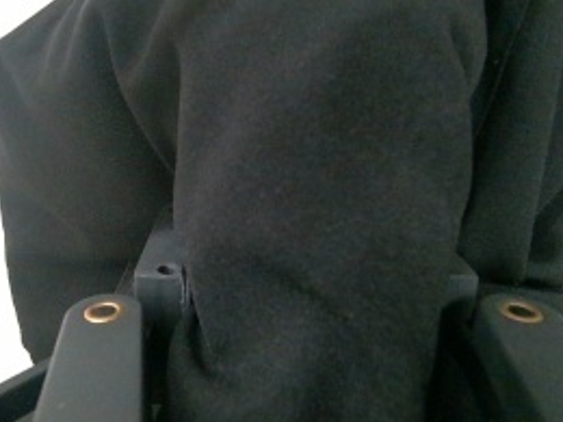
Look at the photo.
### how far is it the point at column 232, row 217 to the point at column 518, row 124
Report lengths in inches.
2.4 in

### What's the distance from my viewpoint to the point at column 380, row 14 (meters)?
0.069 m

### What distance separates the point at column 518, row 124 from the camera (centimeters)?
9.5 cm

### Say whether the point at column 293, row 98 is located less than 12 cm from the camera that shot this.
yep

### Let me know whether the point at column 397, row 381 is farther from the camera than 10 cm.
nope

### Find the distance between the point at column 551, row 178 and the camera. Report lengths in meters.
0.108 m

